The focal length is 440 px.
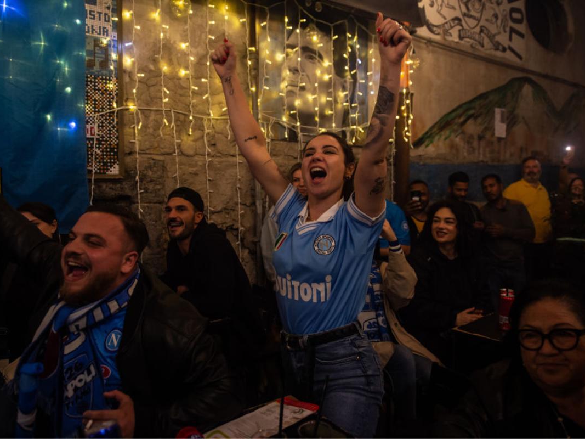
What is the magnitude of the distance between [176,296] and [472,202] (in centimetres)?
663

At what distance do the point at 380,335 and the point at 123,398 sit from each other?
191 centimetres

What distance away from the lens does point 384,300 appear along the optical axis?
3092mm

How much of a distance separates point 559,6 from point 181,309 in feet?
33.9

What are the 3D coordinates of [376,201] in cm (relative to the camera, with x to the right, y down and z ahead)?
(35, -8, 187)

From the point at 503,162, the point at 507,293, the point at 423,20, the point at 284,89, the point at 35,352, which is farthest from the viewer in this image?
the point at 503,162

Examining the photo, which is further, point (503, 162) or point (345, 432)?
point (503, 162)

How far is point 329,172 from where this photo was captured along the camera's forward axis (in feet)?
6.95

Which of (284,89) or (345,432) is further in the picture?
(284,89)

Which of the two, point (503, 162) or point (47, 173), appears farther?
point (503, 162)

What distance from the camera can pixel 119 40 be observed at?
4.04 m

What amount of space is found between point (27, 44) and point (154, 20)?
1290mm

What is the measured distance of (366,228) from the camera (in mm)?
1924

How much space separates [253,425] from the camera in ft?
5.29

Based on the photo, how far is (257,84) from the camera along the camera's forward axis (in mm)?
4961

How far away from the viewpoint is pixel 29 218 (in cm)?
317

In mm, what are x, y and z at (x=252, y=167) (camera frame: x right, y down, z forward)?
(-217, -284, 2406)

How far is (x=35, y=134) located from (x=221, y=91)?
194 cm

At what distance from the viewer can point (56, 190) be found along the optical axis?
355 cm

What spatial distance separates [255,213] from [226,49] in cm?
271

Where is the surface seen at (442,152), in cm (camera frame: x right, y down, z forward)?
(237, -106, 707)

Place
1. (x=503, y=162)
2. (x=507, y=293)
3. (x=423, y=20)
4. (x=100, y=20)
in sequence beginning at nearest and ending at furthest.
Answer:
(x=507, y=293)
(x=100, y=20)
(x=423, y=20)
(x=503, y=162)

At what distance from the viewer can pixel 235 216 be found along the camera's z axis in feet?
16.2
